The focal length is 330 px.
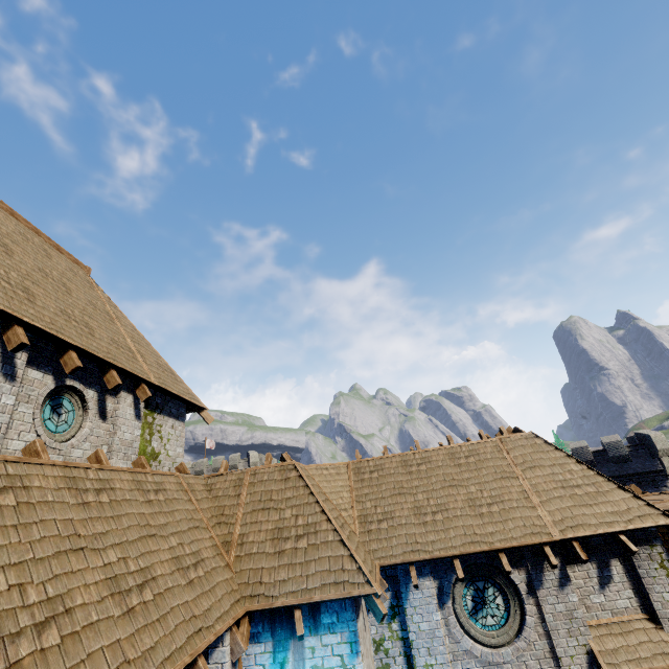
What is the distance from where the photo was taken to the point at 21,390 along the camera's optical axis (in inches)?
276

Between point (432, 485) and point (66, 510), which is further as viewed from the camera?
point (432, 485)

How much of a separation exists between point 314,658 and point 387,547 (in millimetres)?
3719

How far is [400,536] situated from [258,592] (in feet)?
15.9

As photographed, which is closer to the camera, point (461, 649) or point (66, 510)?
point (66, 510)

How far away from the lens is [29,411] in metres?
7.10

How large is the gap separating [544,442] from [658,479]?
24897 millimetres

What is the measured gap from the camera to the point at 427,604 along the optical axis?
979cm

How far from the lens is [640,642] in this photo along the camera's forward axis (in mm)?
8898

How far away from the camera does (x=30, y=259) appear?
30.6ft

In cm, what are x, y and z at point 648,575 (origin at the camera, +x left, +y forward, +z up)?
(-891, 949, -684)

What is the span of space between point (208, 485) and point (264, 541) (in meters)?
2.86

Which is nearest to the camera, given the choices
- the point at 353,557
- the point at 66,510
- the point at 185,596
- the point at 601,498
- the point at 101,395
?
the point at 66,510

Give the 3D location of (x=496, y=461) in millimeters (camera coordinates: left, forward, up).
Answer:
(-5911, 12242, -4648)

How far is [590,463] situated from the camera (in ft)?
96.4

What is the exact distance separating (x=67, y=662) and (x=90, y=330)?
25.2 feet

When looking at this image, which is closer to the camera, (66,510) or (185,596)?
(66,510)

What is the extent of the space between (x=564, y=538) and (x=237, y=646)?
920 cm

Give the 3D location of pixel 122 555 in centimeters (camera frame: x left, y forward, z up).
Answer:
(358, 566, -374)

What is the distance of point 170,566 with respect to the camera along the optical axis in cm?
652

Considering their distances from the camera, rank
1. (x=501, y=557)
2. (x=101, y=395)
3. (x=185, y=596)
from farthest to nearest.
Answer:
1. (x=501, y=557)
2. (x=101, y=395)
3. (x=185, y=596)

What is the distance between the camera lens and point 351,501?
11.9 metres

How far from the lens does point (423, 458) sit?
1289cm
